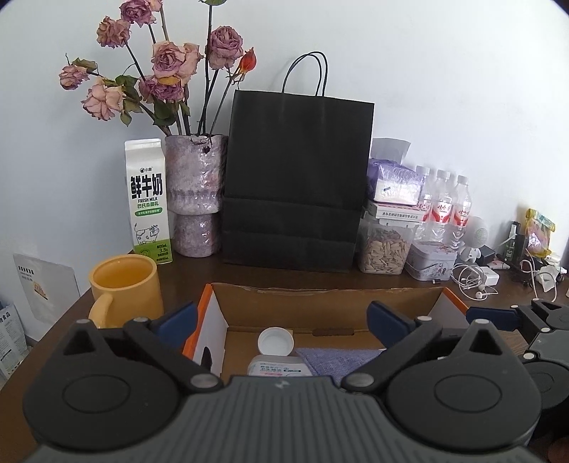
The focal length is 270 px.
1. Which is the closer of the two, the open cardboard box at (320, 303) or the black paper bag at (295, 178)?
The open cardboard box
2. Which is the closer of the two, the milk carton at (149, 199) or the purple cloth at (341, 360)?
The purple cloth
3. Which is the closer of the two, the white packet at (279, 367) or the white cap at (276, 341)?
The white packet
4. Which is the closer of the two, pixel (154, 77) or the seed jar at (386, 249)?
Pixel (154, 77)
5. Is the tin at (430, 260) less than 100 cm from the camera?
Yes
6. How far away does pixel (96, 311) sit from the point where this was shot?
0.225 m
